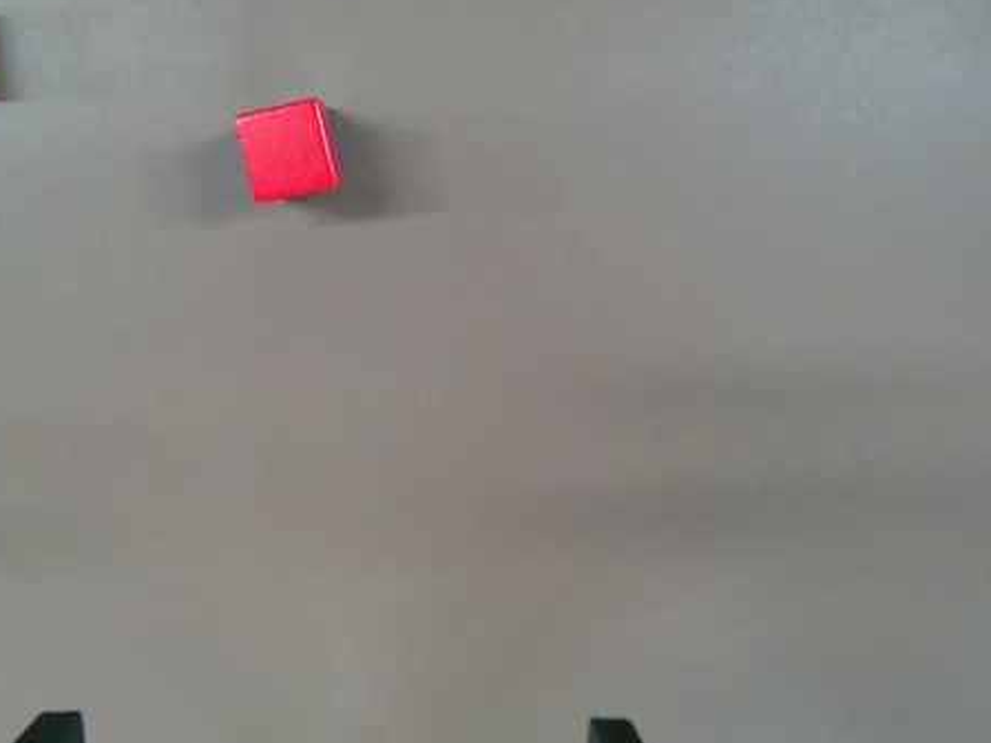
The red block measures 0.059 m across.
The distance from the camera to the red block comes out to 0.520 m.
